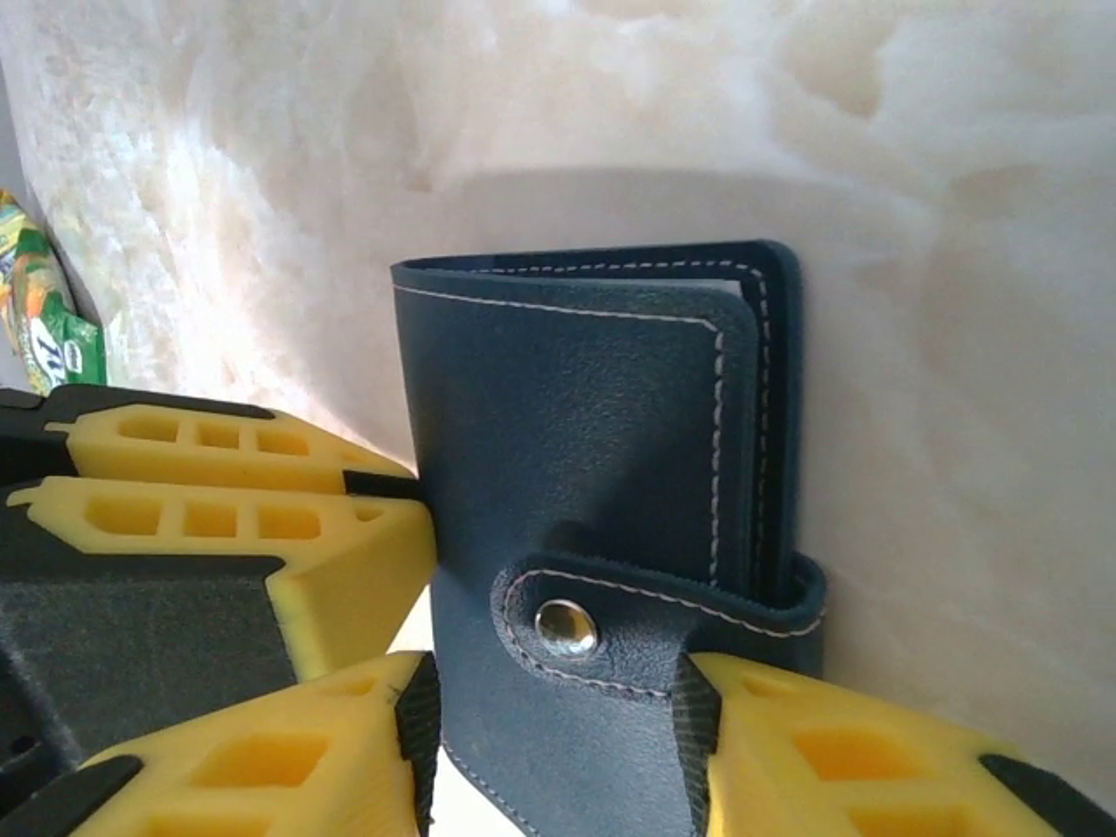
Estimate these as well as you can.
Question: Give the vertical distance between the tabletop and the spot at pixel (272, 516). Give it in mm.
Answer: 44 mm.

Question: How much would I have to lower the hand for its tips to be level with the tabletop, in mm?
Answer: 28 mm.

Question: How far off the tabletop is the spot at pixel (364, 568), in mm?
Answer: 35 mm.

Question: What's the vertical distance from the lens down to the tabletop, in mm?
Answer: 82 mm.

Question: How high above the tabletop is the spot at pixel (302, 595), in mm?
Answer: 48 mm.

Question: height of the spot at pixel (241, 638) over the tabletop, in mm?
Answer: 56 mm.

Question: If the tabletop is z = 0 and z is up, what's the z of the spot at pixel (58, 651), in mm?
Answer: 77 mm.

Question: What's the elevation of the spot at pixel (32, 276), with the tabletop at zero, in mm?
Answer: 19 mm.

